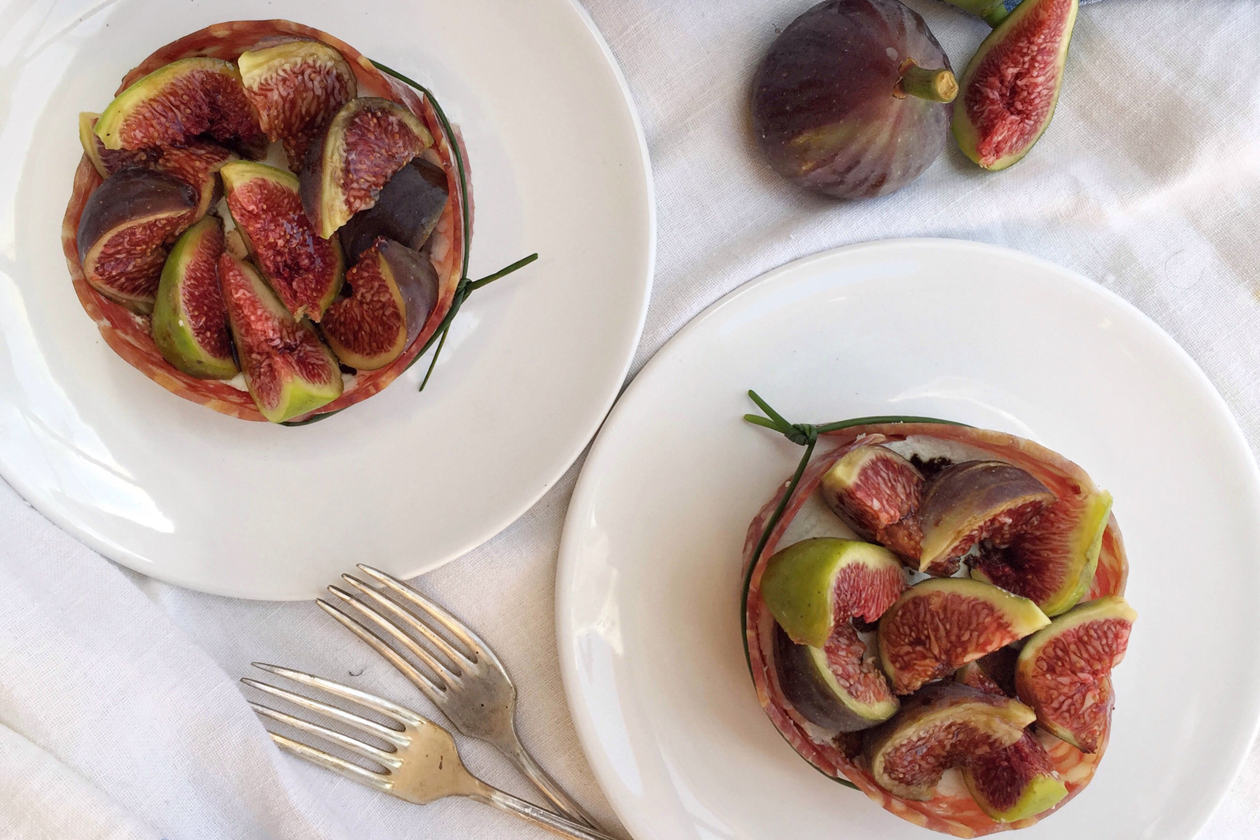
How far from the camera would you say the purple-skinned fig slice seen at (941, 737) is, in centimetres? 28.4 centimetres from the camera.
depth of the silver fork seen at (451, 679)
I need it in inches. The depth is 13.0 inches.
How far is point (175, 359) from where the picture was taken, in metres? Close to 0.295 metres.
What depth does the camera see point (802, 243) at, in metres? 0.331 metres, roughly.
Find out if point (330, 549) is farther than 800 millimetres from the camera no
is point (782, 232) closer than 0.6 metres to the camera yes
